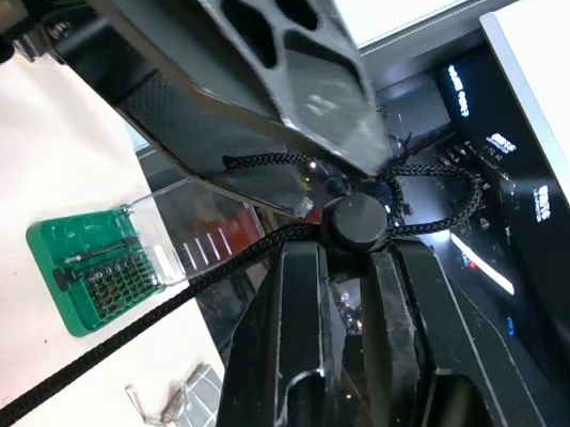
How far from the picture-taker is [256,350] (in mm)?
66

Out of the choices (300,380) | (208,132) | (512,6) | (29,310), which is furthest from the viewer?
(512,6)

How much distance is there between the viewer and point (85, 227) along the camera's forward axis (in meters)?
0.392

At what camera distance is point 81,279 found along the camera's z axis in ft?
1.165

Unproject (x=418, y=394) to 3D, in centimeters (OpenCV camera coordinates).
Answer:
(2.0, 2.7, 6.2)

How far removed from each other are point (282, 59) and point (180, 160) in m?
0.058

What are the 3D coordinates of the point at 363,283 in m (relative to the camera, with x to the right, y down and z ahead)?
(0.016, 0.014, 0.087)

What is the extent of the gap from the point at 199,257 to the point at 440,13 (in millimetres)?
554

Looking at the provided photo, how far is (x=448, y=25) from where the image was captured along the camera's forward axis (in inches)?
26.34

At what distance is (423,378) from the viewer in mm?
61

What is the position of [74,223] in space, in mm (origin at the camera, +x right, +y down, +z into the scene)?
(-187, 9, 380)

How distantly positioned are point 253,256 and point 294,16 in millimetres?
50

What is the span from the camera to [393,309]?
70 millimetres

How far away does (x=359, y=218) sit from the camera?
0.086m

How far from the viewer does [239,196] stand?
0.376 ft

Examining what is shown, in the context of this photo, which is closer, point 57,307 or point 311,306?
point 311,306

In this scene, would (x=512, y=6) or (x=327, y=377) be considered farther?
(x=512, y=6)

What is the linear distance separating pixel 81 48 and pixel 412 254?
0.312ft

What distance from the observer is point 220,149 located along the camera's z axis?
4.53 inches

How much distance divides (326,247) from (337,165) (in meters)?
0.018

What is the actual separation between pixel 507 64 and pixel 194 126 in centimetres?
71.4

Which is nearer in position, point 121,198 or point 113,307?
point 113,307

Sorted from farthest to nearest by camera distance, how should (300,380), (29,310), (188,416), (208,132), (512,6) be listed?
(512,6) > (188,416) > (29,310) > (208,132) > (300,380)
